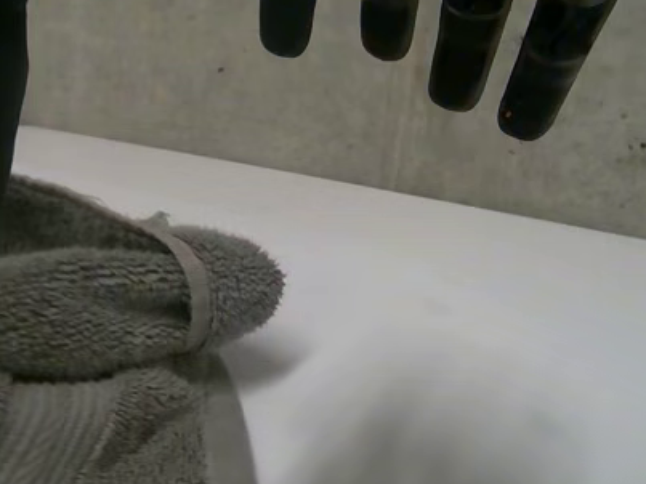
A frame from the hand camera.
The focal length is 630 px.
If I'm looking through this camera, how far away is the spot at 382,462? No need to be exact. 262mm
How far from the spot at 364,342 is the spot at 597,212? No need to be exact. 325mm
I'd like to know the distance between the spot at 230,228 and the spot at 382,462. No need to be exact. 285mm
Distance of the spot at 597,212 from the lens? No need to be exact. 581mm
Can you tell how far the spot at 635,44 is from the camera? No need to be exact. 536mm
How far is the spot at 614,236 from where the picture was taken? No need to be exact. 569mm
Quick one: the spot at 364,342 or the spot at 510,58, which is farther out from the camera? the spot at 510,58
